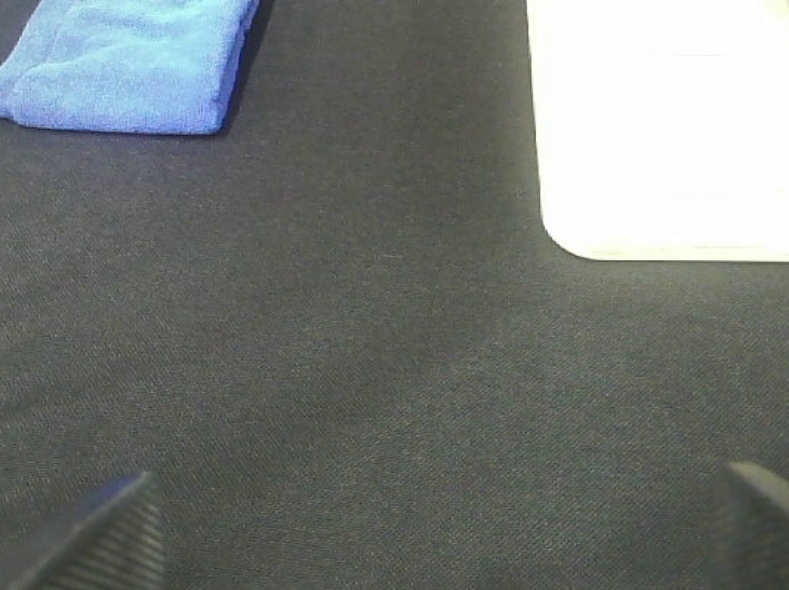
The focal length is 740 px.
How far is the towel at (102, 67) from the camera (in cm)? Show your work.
Physical size ~ 16.0 cm
Edge pixels: (0, 67), (237, 67)
Apparent size = 237 - 0 = 237 px
Distance = focal length * physical size / apparent size = 740 * 16.0 / 237 = 50.0 cm
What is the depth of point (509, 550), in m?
0.33
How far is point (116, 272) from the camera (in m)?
0.43
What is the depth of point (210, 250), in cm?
43.4
